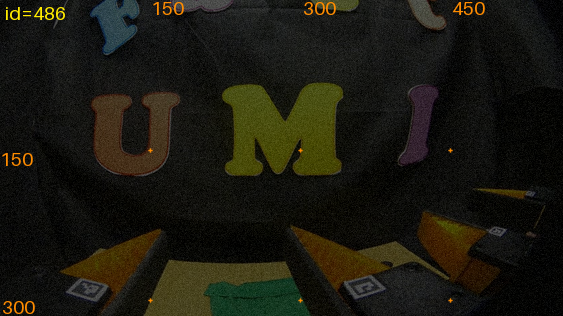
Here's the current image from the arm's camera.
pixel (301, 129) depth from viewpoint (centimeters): 48
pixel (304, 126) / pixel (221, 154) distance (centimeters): 20
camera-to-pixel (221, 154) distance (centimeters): 46
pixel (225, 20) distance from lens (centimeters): 39
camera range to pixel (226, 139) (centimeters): 46
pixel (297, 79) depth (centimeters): 46
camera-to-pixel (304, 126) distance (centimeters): 48
